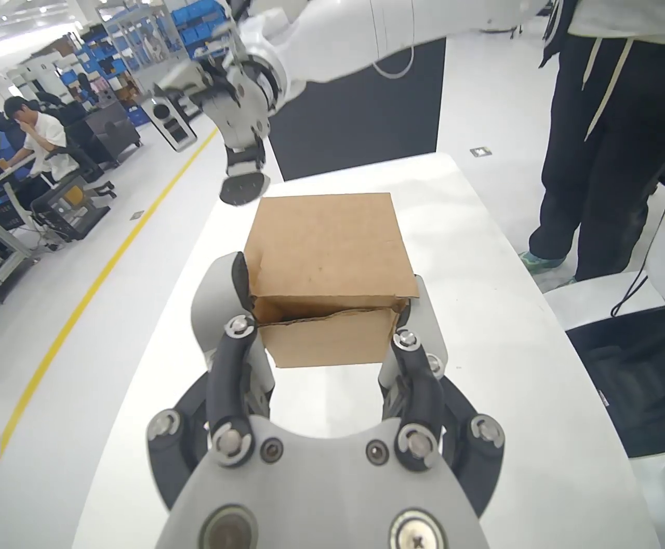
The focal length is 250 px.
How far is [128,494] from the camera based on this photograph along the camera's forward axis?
0.884 feet

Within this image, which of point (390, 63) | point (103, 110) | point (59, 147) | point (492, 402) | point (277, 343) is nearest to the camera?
point (277, 343)

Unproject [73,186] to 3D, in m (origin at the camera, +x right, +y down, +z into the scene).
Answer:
(-2.430, -0.884, 2.235)

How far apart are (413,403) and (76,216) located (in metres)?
3.291

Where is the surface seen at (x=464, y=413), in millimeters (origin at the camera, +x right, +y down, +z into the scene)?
(44, 43, 76)

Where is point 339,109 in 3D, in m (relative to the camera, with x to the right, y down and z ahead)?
(0.061, -0.686, 0.994)

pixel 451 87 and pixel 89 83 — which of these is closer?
pixel 451 87

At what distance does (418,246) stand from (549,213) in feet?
2.938

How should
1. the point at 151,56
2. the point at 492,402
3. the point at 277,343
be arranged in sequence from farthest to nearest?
1. the point at 151,56
2. the point at 492,402
3. the point at 277,343

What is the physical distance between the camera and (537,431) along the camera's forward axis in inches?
8.89

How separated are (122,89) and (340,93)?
22.536 ft

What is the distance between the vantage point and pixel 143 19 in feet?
13.266

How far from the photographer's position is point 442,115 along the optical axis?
230.8cm

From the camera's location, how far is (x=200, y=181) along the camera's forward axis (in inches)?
96.21

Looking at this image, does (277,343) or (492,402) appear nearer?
(277,343)

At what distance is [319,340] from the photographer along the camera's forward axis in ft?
0.410

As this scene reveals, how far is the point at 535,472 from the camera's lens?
206 millimetres

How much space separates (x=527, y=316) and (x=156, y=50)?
272.23 inches

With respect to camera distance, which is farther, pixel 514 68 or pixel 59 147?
pixel 514 68

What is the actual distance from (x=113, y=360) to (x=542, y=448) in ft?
5.588

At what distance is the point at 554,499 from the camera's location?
0.621ft

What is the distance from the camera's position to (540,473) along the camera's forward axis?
20.5 centimetres

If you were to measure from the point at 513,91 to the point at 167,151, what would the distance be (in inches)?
168.89
